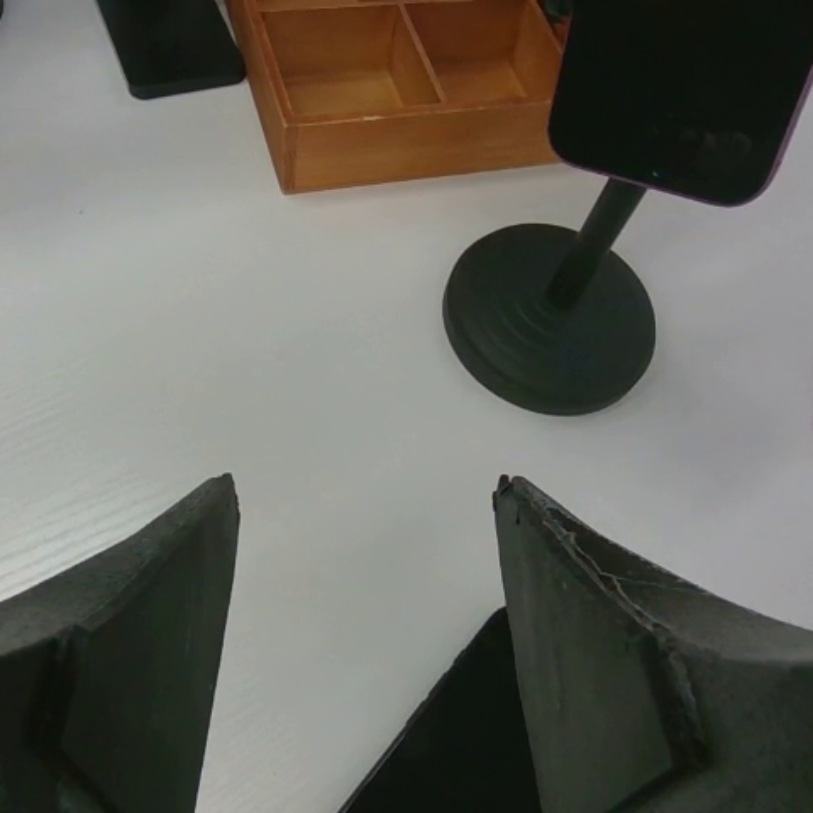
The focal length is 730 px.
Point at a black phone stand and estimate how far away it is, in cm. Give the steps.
Position in the image: (549, 322)
Endpoints: (442, 309), (645, 293)
Size in the image = √((645 − 442)² + (309 − 293)²) = 204 px
True size ≈ 11.0 cm
Depth = focal length × true size ÷ size in the image = 730 × 11.0 ÷ 204 = 39.4 cm
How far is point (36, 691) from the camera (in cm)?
6.0
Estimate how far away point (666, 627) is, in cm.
7.3
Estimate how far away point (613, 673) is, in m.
0.077
